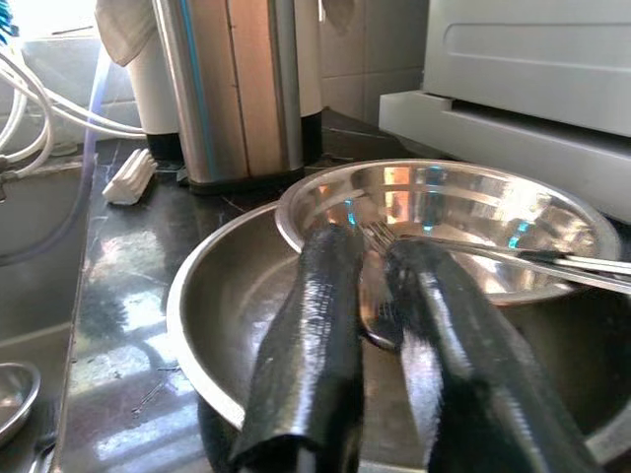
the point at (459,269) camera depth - 7.7 cm
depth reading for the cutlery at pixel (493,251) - 18.1 cm
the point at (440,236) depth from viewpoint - 22.6 cm
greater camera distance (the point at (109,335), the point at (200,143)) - the point at (200,143)
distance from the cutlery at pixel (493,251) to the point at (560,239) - 3.5 cm
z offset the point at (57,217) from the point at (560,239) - 30.0 cm
